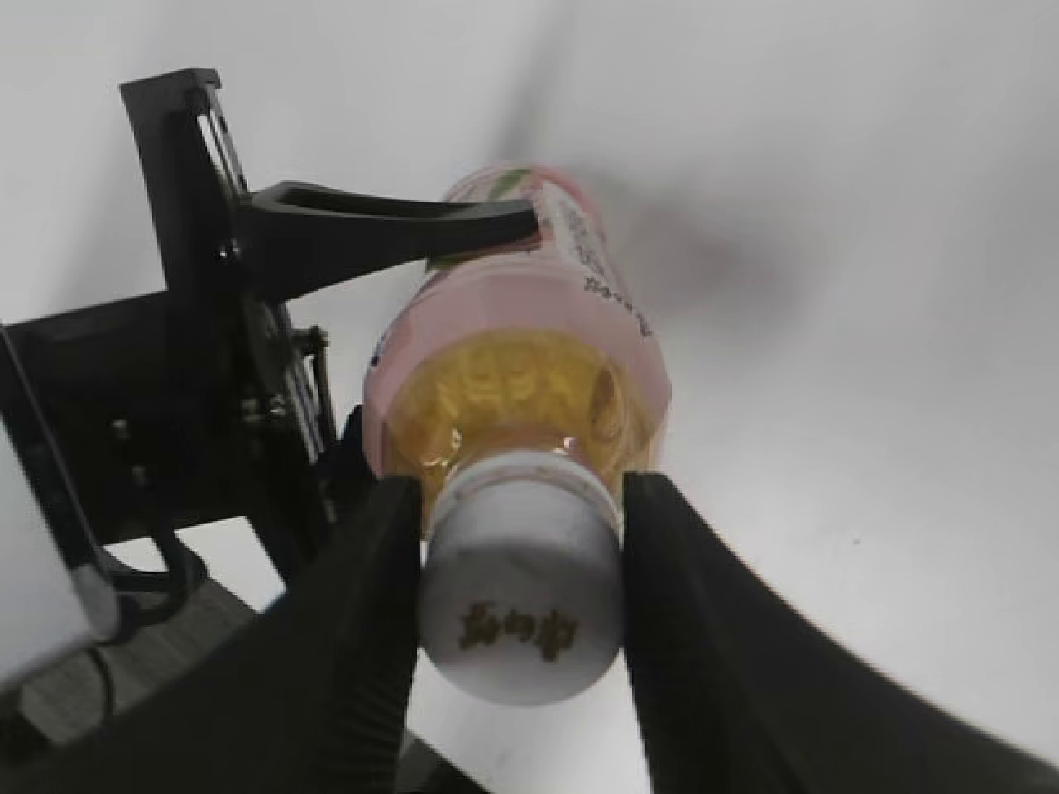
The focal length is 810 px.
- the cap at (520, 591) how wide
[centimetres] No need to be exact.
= 3
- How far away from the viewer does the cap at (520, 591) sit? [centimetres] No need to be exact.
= 11
